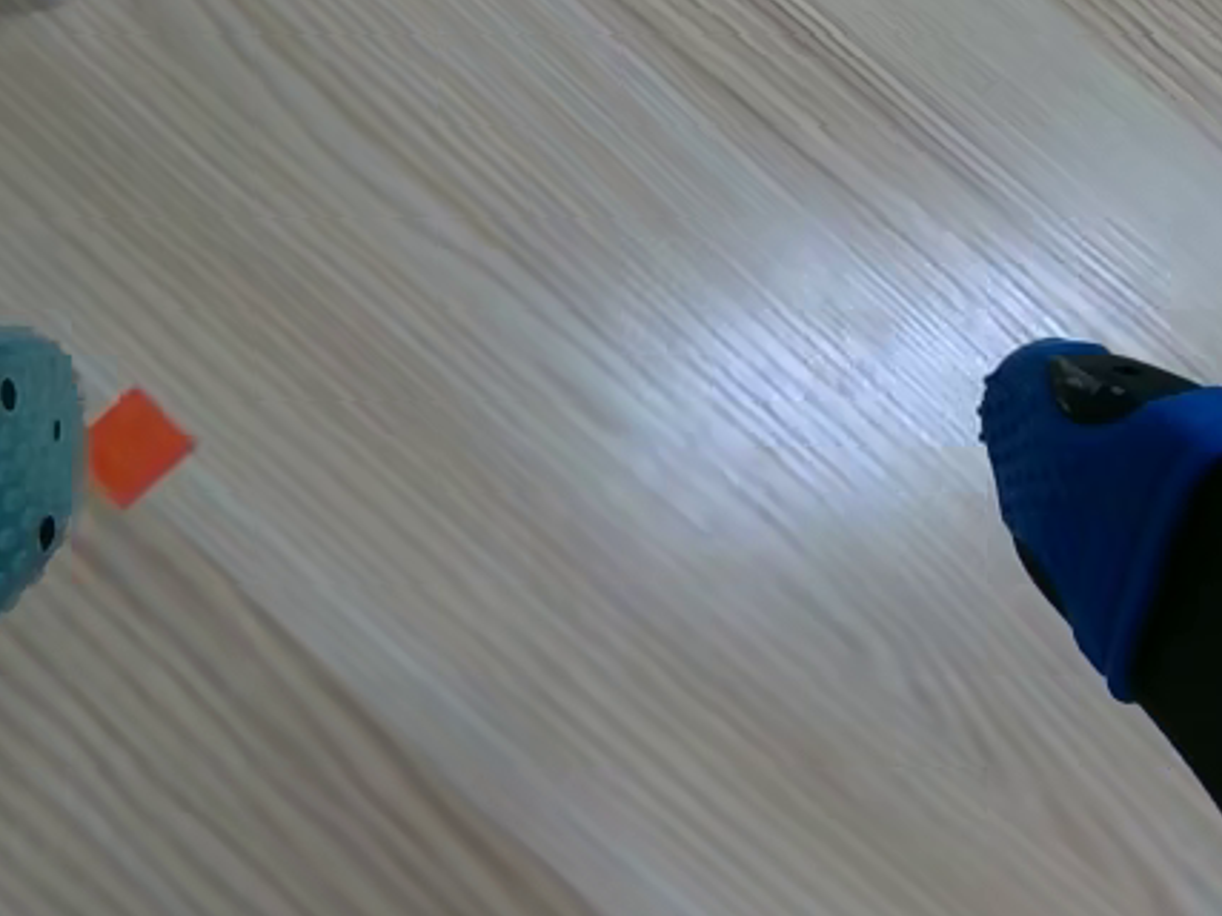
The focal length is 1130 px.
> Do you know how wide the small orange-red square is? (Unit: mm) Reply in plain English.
21 mm or so.
